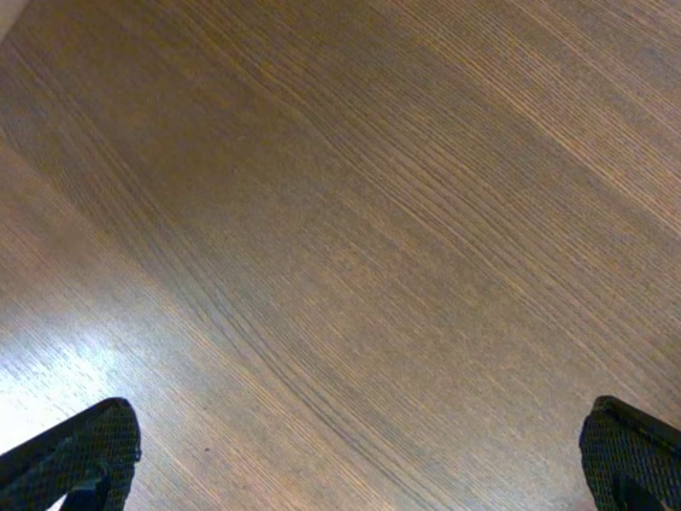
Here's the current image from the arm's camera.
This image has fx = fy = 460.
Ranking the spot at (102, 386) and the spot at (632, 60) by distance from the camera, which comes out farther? the spot at (102, 386)
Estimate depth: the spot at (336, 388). 34.9 centimetres
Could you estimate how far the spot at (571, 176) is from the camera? 31.9 centimetres
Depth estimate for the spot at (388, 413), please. 34.0 centimetres
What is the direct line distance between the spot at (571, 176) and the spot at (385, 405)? 21.4 centimetres
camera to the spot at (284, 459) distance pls 35.6 centimetres
